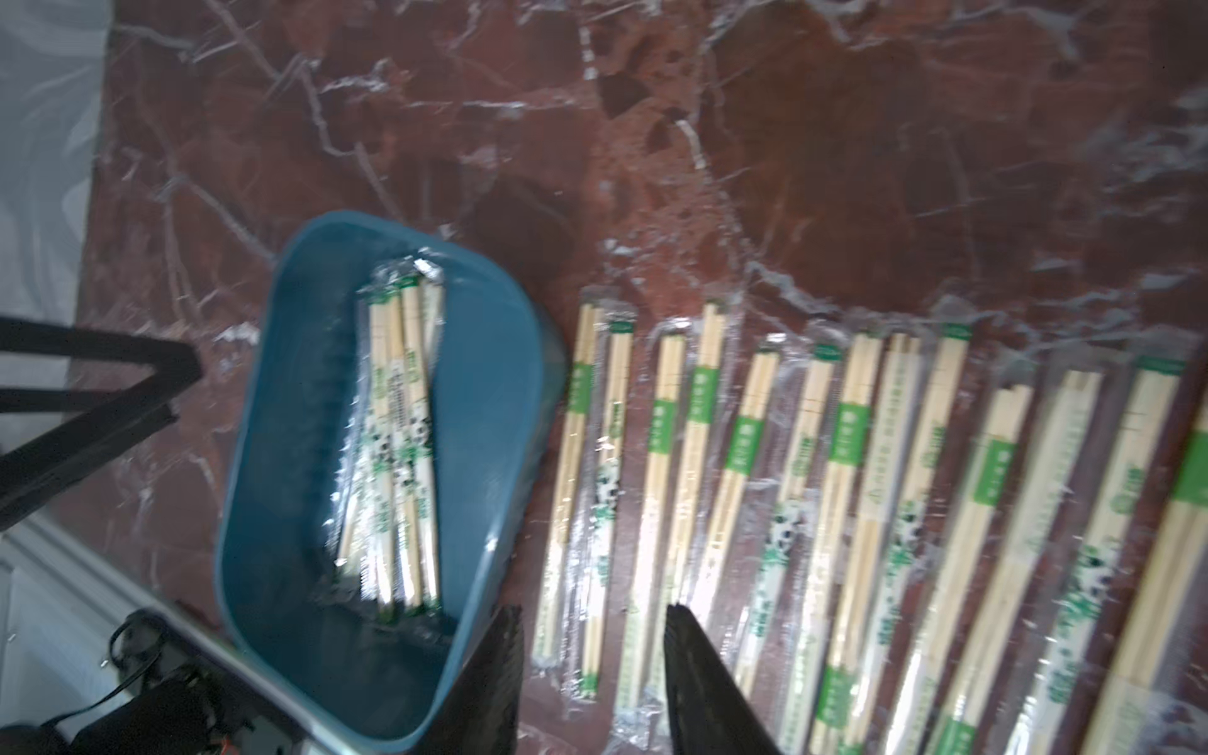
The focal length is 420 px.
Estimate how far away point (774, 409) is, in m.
0.214
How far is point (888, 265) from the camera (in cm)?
19.8
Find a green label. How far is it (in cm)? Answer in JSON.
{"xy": [853, 415], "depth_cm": 20.0}
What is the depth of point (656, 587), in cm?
23.5
